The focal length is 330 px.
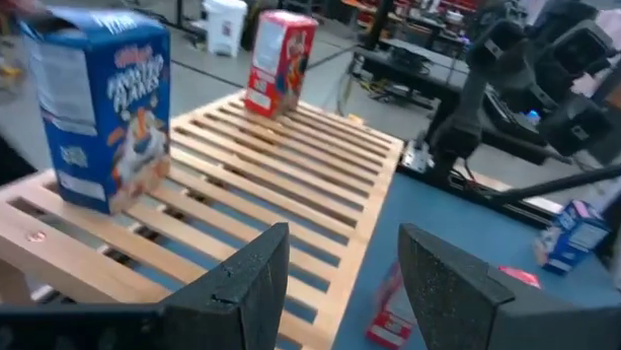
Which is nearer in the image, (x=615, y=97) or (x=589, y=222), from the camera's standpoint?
(x=589, y=222)

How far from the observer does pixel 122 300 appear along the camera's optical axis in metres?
0.187

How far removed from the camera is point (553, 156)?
0.988m

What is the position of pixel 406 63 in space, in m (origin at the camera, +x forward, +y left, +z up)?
(1.129, -0.332, 0.384)

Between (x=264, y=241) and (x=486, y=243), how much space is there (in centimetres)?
64.5

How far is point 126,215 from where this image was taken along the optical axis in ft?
0.793

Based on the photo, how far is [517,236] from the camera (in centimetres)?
66.2

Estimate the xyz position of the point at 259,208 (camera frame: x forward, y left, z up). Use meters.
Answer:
(0.282, 0.043, -0.029)

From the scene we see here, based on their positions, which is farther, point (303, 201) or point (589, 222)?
point (589, 222)

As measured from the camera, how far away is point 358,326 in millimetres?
403

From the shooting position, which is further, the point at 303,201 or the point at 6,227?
the point at 303,201

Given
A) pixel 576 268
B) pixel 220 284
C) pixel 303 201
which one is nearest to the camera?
pixel 220 284

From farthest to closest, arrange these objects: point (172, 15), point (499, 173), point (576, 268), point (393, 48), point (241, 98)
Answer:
point (172, 15) > point (499, 173) > point (393, 48) > point (576, 268) > point (241, 98)

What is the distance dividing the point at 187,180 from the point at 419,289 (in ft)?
0.803

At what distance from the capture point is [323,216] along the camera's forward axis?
0.965ft

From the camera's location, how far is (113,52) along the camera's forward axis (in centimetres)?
18.5

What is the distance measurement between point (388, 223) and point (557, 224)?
0.316 meters

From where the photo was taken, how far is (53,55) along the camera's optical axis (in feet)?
0.561

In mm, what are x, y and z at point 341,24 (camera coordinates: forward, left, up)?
(6113, -584, 2789)

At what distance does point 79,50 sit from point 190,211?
0.130 meters

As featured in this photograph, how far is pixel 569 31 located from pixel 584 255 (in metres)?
0.397

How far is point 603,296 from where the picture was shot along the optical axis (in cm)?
56.8

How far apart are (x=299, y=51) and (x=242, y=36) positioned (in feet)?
14.011
